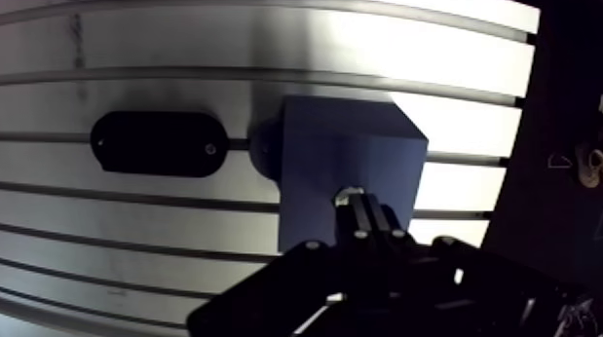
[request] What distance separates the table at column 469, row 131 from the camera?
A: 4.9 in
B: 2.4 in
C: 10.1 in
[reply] C
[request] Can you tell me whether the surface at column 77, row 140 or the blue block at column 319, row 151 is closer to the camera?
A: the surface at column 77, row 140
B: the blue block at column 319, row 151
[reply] B
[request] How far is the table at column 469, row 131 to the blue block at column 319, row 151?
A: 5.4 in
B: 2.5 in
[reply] A
